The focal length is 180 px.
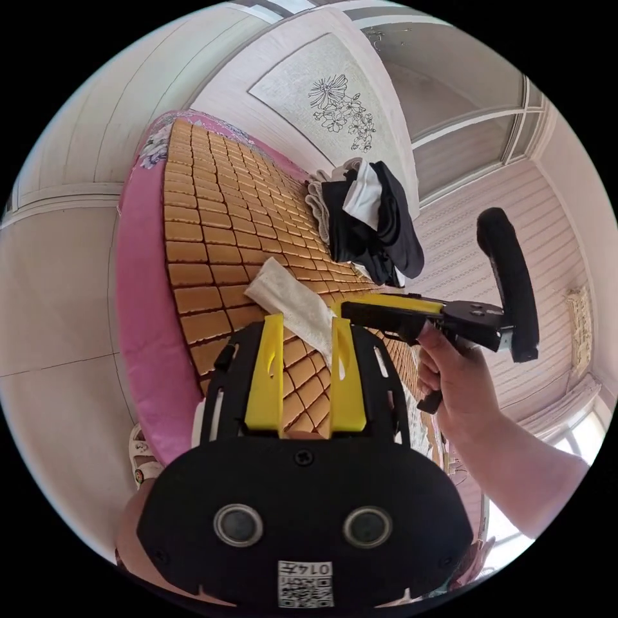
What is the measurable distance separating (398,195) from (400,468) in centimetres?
40.5

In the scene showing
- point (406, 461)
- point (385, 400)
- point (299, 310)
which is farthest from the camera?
point (299, 310)

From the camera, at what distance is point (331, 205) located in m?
0.333

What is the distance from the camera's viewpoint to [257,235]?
0.199 metres

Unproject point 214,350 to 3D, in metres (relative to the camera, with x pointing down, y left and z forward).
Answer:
(0.024, 0.068, 0.114)

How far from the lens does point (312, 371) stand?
0.183m

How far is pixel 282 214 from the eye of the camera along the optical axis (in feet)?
0.886

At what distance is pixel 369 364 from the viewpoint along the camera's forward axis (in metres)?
0.085

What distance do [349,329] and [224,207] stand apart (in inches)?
7.40

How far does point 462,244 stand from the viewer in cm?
119.5

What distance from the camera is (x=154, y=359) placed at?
0.276 ft

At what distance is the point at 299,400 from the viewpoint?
15.3cm

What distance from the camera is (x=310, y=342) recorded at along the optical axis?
7.64 inches

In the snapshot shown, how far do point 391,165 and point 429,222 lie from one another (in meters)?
0.977

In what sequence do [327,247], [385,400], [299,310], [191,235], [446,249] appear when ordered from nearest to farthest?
[385,400], [191,235], [299,310], [327,247], [446,249]

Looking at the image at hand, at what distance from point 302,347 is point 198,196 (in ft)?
0.652

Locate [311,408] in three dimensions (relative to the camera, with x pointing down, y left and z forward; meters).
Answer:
(0.089, 0.000, 0.161)

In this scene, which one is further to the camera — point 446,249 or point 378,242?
point 446,249

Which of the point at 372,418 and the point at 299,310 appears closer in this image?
the point at 372,418

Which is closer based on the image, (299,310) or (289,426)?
(289,426)

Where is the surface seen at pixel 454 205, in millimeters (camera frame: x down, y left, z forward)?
(-1006, -1304, 1155)

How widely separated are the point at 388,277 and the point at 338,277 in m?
0.186

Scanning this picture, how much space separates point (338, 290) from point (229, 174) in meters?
0.258
